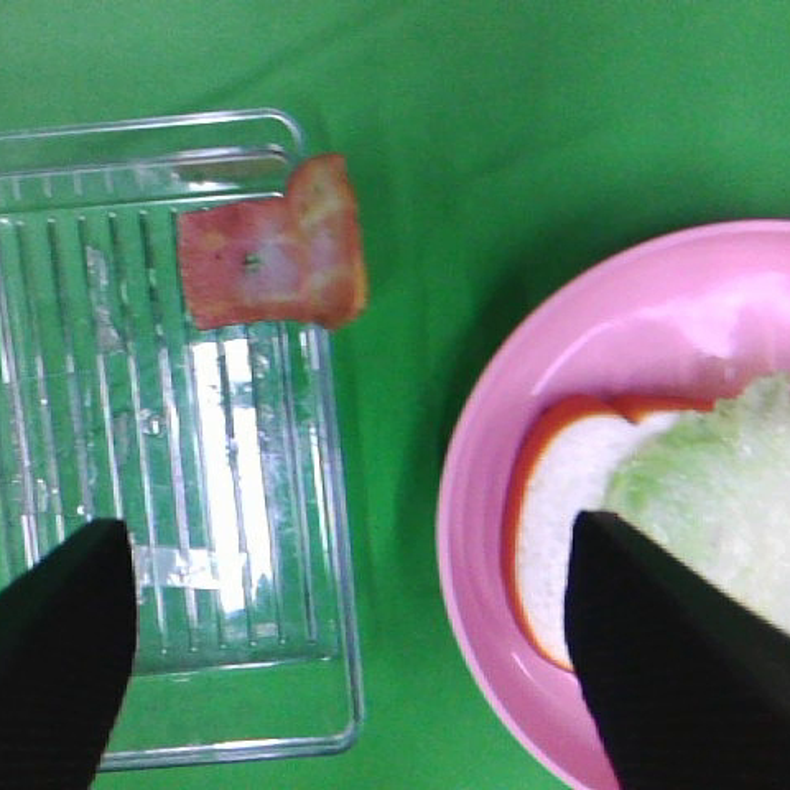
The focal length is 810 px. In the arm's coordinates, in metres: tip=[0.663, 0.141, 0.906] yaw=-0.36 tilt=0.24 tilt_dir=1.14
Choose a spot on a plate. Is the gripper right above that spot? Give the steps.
Plate: at (703, 308)
Going straight down, the gripper lands at: (330, 393)
Gap right in the picture ≈ 0.130 m
Gap up in the picture ≈ 0.031 m
Picture right, in the arm's axes = (cos(yaw), sin(yaw)) = (cos(-0.36), sin(-0.36)) = (0.936, -0.352)
Picture up, in the arm's axes = (-sin(yaw), cos(yaw)) = (0.352, 0.936)
Move = gap right × picture right + gap up × picture up = 0.130 × (0.936, -0.352) + 0.031 × (0.352, 0.936) = (0.133, -0.017) m
Target = tip + move = (0.663, 0.141) + (0.133, -0.017) = (0.796, 0.124) m
Length of the move = √(0.133² + (-0.017)²) = 0.134 m
Lined up (within 0.02 m)? 0.134 ≥ 0.02, so no
